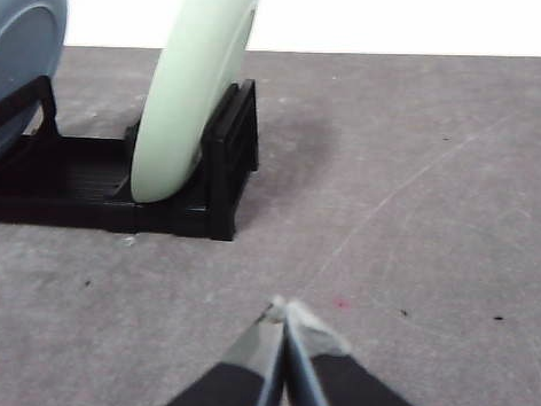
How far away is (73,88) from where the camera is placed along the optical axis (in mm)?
636

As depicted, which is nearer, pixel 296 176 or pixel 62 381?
pixel 62 381

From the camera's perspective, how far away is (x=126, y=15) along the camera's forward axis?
2.494ft

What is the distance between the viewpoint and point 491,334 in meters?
0.28

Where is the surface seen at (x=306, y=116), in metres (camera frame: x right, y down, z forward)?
(0.039, -0.092, 0.551)

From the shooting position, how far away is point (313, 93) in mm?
606

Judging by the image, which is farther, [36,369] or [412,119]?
[412,119]

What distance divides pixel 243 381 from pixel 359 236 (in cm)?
28.3

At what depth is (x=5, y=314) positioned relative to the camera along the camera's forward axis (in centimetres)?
30.8

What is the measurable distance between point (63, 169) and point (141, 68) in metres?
0.28

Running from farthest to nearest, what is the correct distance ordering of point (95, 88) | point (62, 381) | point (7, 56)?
point (95, 88) → point (7, 56) → point (62, 381)

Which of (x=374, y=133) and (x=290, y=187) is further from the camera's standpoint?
(x=374, y=133)

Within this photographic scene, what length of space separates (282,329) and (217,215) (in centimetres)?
25.0

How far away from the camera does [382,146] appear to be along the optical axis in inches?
19.06

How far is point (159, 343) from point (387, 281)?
0.14 metres

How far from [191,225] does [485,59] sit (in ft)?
1.72

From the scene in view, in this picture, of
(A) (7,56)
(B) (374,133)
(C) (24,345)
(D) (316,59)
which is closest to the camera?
(C) (24,345)

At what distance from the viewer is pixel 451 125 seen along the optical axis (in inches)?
20.46

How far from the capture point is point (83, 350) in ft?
0.93

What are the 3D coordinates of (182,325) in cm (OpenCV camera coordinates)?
(-5.0, 7.0, 29.6)

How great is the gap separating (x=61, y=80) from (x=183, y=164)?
0.41m

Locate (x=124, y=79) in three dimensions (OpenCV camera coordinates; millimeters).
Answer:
(-183, -155, 660)

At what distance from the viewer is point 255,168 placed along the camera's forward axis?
0.45 m
